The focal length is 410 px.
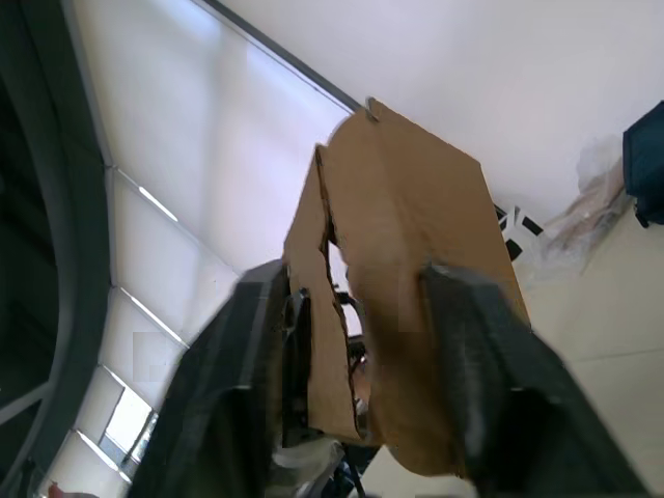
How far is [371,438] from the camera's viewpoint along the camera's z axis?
0.329ft

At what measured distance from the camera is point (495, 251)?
0.142 meters

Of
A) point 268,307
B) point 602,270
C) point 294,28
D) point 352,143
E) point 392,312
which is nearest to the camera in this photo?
point 268,307

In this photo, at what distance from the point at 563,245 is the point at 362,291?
597 mm

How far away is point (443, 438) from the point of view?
0.086m

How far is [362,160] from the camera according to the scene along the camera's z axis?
0.120 meters

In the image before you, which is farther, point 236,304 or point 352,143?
point 352,143

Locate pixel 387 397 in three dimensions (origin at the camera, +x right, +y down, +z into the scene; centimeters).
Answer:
(1.3, 3.5, 9.3)

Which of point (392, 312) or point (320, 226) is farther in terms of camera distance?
point (320, 226)

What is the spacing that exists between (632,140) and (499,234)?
0.487 metres

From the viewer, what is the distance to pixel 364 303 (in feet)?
0.337

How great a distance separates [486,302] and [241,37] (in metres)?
1.146

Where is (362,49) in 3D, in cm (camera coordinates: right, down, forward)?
(7.3, -43.3, 90.1)

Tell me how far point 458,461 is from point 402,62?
908 millimetres

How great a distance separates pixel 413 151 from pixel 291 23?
0.978m

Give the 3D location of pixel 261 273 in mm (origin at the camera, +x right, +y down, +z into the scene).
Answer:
(-14, 6, 86)

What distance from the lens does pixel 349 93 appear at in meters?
0.995

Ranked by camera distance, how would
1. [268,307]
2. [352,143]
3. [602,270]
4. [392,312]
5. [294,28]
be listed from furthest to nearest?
[294,28] → [602,270] → [352,143] → [392,312] → [268,307]

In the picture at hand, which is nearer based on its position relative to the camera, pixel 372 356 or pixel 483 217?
pixel 372 356

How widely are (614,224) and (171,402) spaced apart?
0.622m

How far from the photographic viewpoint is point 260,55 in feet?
3.431

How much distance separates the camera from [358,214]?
115 mm

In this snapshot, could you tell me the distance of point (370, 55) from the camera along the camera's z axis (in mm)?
898
